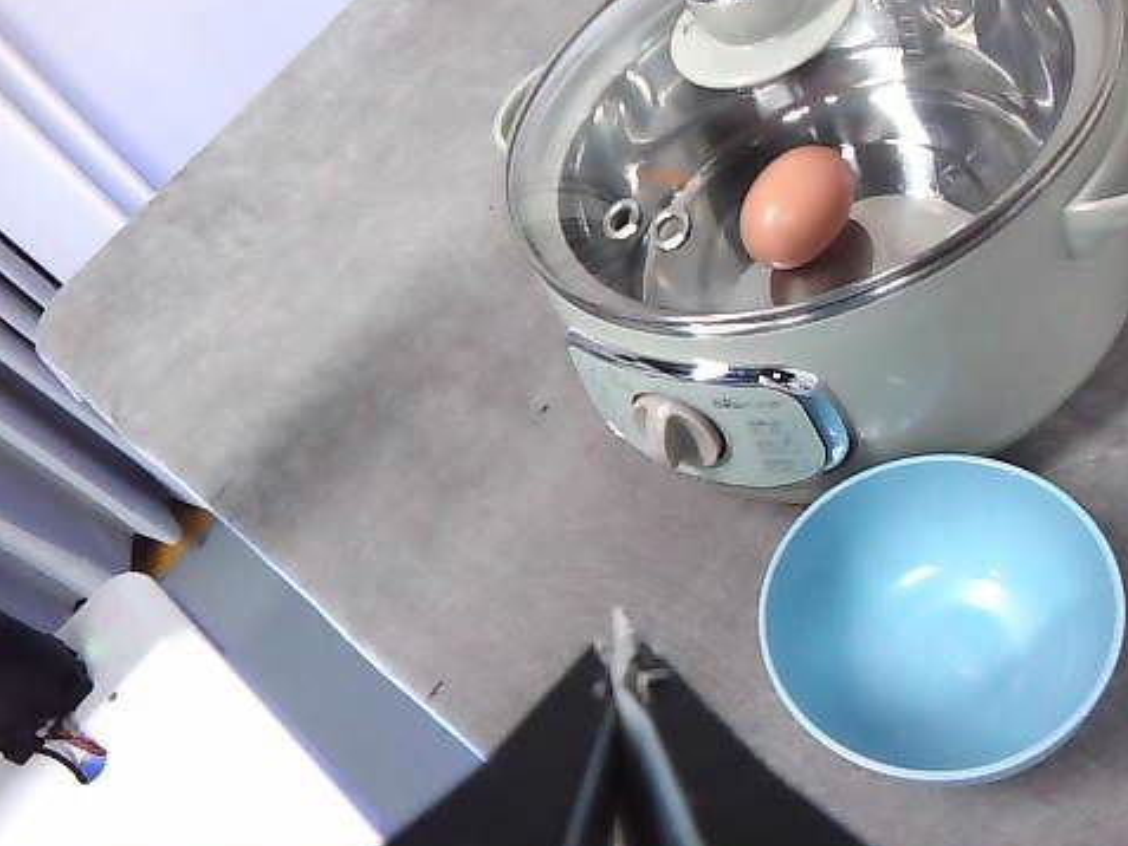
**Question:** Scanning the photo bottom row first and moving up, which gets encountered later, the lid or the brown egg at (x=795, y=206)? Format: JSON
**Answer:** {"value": "the lid"}

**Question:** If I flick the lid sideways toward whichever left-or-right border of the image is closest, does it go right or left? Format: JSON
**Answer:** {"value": "right"}

